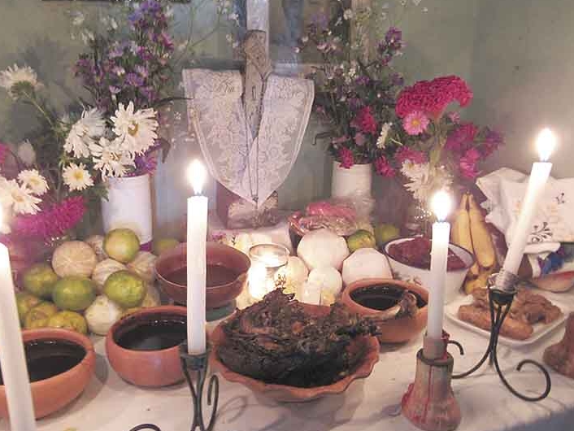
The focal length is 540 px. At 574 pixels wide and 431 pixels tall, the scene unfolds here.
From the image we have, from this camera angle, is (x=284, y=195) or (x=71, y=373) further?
(x=284, y=195)

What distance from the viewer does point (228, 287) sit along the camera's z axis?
3.03 ft

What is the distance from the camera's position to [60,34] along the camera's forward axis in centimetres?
108

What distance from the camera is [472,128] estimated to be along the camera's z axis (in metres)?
1.17

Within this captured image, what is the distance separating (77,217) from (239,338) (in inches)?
18.4

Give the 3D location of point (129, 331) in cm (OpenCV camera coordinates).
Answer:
(-24, 18, 81)

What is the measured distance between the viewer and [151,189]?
1209 millimetres

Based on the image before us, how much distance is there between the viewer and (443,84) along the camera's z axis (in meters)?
1.07

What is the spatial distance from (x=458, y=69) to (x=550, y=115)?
32 centimetres

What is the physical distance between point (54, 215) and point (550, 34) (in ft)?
3.71

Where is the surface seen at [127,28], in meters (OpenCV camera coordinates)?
(-0.33, -0.39, 1.11)

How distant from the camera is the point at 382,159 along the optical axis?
1235mm

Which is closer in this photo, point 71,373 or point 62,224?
point 71,373

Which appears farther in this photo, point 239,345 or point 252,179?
point 252,179

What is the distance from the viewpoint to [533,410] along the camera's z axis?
774 mm

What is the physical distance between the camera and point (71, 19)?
3.53 feet

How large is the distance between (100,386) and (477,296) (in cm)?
68

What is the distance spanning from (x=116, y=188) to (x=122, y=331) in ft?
1.14

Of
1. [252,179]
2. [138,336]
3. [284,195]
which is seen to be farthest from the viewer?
[284,195]

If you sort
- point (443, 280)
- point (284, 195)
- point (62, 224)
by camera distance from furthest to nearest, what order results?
point (284, 195) > point (62, 224) > point (443, 280)

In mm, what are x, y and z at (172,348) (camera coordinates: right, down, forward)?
(-161, 187, 749)

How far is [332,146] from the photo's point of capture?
129 cm

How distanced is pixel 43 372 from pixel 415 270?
67cm
